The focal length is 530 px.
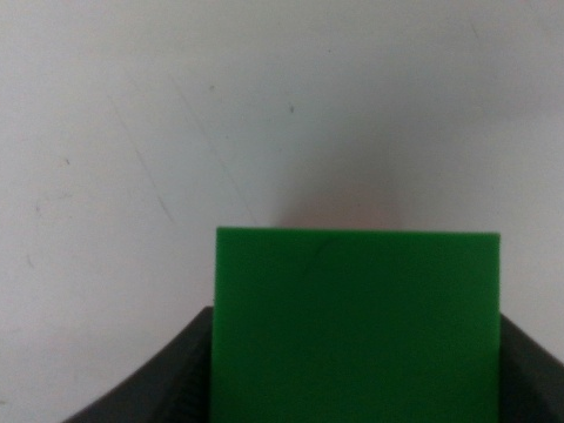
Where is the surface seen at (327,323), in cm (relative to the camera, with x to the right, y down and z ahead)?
(0.8, 2.0, 9.2)

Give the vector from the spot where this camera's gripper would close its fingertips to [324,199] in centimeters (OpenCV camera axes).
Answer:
(0.1, -3.6, 6.9)

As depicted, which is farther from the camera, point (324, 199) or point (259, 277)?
point (324, 199)

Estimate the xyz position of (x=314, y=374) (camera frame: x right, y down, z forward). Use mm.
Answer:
(6, 28, 92)

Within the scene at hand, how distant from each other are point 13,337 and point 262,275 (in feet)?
0.446

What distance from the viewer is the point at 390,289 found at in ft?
0.303

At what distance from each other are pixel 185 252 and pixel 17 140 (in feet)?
0.226

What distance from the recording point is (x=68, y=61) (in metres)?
0.189

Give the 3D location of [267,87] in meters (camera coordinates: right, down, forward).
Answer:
(-0.005, -0.044, 0.187)

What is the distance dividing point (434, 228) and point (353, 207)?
1.18 inches

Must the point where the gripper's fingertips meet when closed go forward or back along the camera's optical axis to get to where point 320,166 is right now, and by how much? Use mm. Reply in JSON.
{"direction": "forward", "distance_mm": 69}

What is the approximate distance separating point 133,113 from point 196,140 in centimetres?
2.4

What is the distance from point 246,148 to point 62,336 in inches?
3.58

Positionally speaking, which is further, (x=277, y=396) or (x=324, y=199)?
(x=324, y=199)

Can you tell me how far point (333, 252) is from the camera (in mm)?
93

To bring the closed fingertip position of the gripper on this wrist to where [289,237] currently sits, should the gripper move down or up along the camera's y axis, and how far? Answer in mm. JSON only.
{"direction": "up", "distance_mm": 27}

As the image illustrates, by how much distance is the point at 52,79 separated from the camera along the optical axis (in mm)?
189

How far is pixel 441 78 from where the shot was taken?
0.188m

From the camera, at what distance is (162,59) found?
0.188 m

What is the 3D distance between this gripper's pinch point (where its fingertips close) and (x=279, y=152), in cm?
8.8

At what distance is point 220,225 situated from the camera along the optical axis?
187 millimetres

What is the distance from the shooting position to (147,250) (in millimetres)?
187

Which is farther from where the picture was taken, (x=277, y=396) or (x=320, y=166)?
(x=320, y=166)

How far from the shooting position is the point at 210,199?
0.613 feet

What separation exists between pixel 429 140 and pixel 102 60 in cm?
11.8
